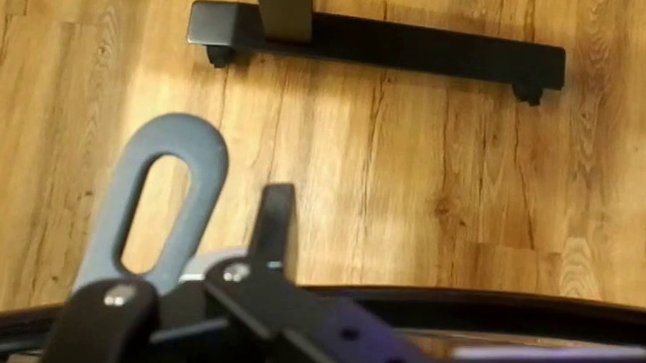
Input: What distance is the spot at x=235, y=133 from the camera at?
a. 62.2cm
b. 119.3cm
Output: b.
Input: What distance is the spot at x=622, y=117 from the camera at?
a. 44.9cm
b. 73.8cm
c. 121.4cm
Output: c.
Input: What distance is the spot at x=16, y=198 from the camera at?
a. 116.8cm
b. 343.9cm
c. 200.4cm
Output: a.
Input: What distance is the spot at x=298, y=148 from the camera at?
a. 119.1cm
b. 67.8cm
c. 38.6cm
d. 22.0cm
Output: a.
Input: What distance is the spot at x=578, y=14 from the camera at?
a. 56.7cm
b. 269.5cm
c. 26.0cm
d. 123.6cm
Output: d.
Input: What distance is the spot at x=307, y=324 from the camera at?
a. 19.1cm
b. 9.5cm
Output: b.
